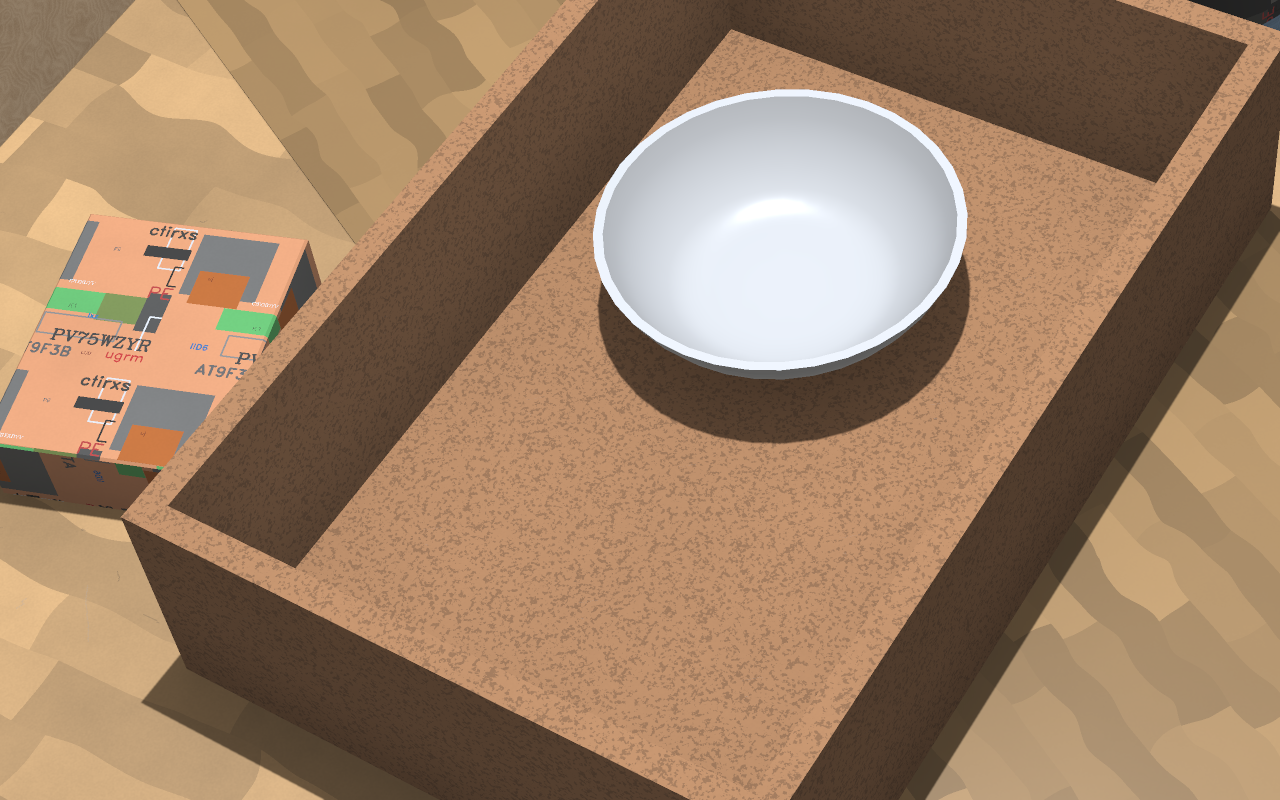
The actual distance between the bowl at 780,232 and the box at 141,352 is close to 201 mm.
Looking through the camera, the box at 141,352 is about 835 mm away.
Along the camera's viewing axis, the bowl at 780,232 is 862 mm out.
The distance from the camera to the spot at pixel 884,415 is 819 mm.
